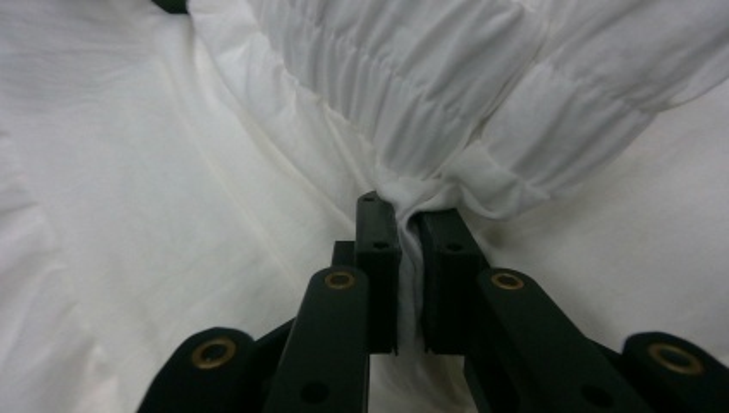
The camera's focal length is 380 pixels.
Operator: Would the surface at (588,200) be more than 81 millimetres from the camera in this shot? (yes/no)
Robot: yes
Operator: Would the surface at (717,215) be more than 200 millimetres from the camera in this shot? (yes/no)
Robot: no
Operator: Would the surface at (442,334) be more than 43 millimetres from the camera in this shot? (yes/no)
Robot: yes
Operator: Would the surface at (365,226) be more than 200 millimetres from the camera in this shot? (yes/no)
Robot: no
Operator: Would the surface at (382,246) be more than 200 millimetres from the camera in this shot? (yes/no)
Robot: no
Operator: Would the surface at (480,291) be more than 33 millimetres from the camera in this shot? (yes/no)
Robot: yes
